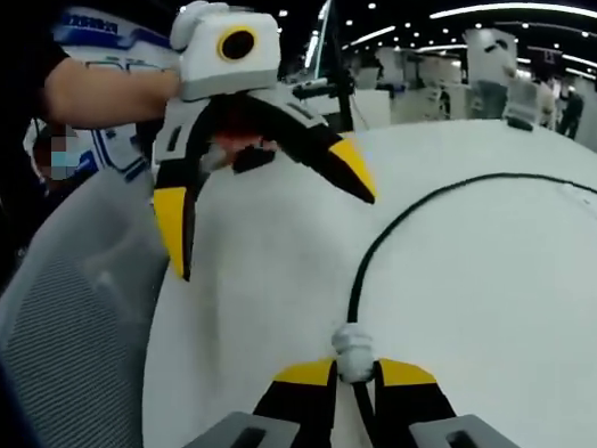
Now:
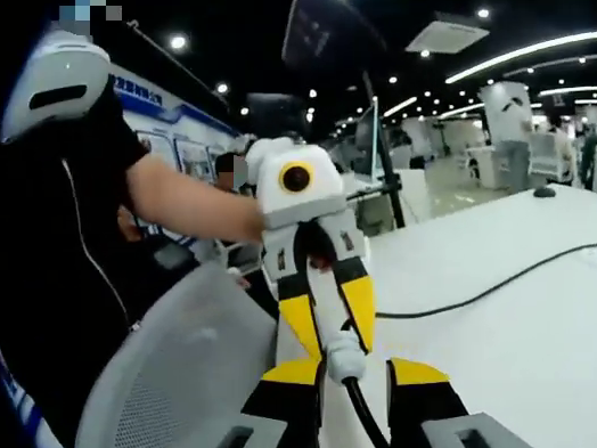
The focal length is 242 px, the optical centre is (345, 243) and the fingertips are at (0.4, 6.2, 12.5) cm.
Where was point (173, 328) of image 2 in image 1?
[59, 254]
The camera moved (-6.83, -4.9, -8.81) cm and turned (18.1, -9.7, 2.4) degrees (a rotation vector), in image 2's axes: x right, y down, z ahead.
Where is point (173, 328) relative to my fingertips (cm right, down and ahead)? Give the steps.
Match in image 1: (59, 254)
Lens distortion: too large to triangulate
Depth ≈ 22.4 cm
Right of the camera ≈ -20.7 cm
Down from the camera ≈ 10.3 cm
From the fingertips = (right, down, depth) - fingertips = (-20.7, 10.3, 22.4) - (0.4, 6.2, 12.5) = (-21.1, 4.1, 9.9) cm
Is that point where the fingertips would close? no
